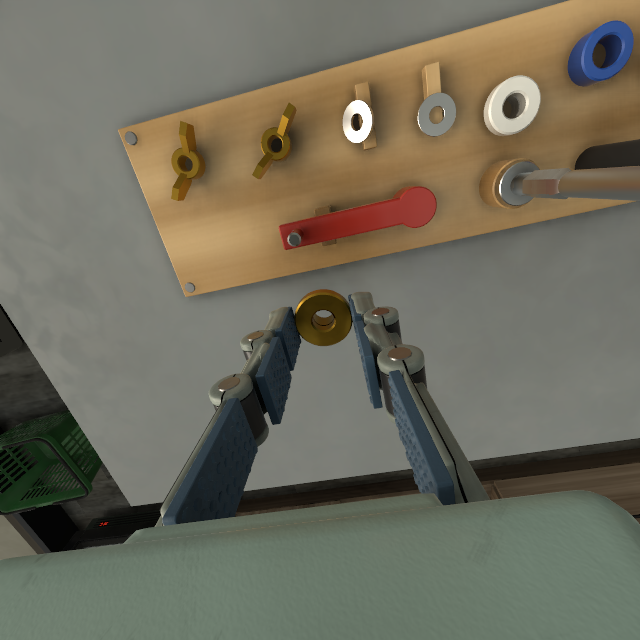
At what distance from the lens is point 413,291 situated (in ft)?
0.809

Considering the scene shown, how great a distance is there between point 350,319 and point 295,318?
32 millimetres

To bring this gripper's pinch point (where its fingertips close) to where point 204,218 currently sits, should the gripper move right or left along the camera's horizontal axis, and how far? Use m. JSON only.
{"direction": "left", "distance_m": 0.083}

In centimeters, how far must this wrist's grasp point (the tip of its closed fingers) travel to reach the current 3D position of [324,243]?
7.1

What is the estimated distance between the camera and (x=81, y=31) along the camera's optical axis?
19.1 cm

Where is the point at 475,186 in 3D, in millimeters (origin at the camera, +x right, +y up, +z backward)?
(102, 88, -209)

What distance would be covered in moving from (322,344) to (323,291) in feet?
0.106

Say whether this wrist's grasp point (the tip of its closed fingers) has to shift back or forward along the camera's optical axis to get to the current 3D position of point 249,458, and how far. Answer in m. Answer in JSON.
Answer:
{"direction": "back", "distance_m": 0.061}

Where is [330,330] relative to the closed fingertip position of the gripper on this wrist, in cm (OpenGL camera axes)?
(0.4, 0.1, -1.6)

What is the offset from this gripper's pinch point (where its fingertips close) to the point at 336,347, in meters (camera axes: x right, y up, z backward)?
(0.012, -0.016, -0.098)

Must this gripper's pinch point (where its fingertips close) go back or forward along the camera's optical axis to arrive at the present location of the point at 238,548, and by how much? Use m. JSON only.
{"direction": "back", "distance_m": 0.128}

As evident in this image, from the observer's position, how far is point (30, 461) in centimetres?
144.6

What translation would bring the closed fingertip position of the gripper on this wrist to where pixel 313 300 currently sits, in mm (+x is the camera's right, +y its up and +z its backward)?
(-5, 19, -9)

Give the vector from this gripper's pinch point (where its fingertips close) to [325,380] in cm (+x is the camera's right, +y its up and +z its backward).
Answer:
(0.3, -4.6, -11.1)

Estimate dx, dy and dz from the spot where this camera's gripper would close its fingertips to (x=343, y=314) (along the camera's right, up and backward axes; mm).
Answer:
(12, 11, -12)

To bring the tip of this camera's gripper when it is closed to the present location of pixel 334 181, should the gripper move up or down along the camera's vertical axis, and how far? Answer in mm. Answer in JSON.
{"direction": "up", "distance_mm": 99}

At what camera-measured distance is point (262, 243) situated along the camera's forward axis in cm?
22.8

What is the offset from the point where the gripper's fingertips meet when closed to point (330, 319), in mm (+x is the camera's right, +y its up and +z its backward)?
(5, 8, -28)

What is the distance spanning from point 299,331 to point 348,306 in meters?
0.032

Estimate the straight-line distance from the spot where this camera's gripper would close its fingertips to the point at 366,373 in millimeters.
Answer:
54
